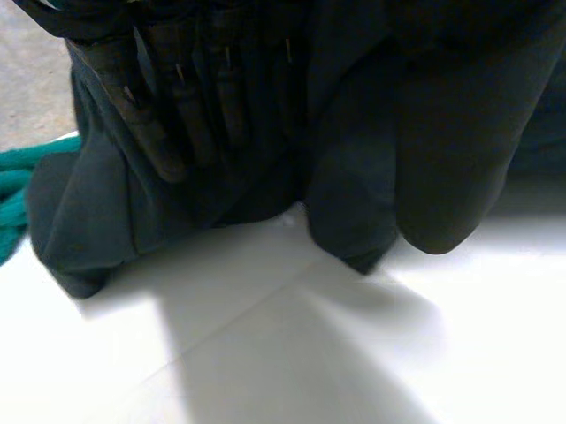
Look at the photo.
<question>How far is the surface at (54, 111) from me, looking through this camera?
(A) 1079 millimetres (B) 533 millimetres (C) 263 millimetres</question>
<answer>B</answer>
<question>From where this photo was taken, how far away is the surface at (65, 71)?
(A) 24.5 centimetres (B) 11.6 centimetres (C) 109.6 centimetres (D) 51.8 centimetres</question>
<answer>D</answer>
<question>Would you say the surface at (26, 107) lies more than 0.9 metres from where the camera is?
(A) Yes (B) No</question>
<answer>B</answer>
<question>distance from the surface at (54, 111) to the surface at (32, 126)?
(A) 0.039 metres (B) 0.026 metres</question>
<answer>A</answer>
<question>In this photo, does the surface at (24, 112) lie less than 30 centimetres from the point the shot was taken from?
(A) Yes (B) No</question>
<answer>B</answer>
